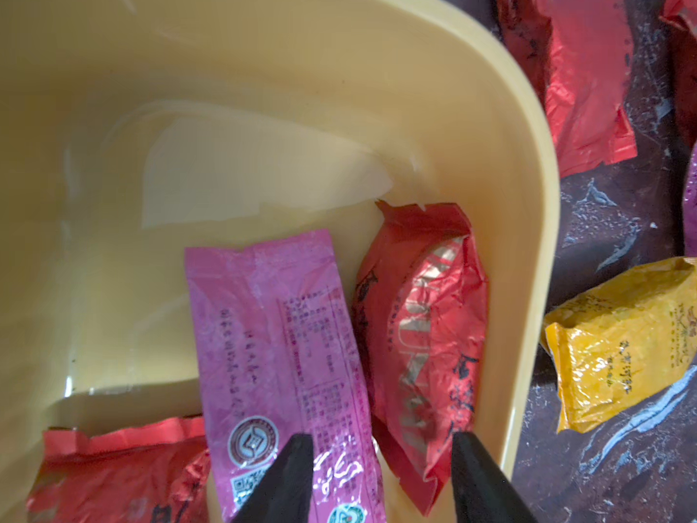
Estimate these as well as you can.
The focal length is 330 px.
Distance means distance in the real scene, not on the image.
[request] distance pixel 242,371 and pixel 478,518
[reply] 3.2 inches.
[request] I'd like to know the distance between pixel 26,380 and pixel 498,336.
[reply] 6.0 inches.
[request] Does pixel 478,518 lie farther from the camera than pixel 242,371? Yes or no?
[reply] No.
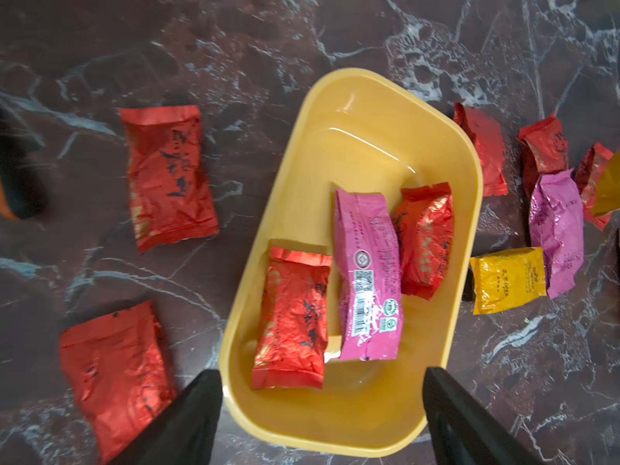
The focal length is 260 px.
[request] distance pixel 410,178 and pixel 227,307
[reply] 8.3 inches.
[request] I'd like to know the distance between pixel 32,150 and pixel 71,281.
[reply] 3.6 inches.
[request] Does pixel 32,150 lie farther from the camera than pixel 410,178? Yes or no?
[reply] No.
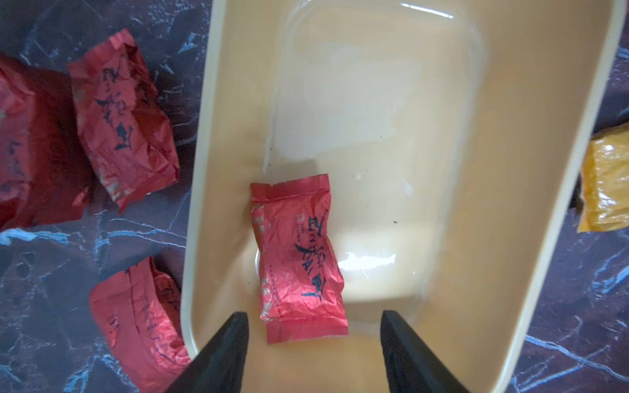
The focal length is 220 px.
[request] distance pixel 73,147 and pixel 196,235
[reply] 4.5 inches.
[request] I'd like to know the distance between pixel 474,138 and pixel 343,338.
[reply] 6.3 inches.
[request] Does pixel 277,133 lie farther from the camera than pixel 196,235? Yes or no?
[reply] Yes.
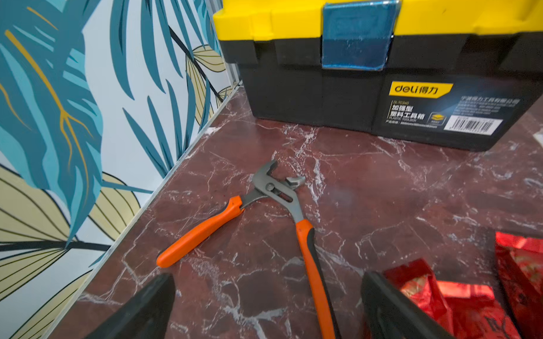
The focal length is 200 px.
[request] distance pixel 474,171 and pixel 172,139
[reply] 18.1 inches.
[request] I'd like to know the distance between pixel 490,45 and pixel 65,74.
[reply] 17.0 inches.
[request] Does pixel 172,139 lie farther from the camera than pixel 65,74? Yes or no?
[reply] Yes.
